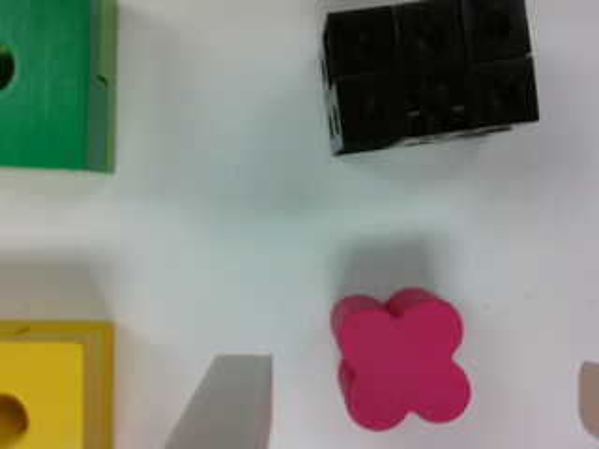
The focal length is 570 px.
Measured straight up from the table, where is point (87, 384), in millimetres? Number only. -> 25
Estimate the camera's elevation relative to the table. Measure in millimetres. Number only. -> 203
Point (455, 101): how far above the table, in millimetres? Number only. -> 35
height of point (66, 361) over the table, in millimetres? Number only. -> 28
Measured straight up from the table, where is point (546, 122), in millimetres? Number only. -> 0
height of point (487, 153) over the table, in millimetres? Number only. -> 0
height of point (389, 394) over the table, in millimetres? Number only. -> 25
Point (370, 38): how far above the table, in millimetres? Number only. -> 36
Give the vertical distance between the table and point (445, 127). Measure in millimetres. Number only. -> 35
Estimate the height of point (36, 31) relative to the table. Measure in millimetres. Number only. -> 28
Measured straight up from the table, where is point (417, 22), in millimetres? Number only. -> 37
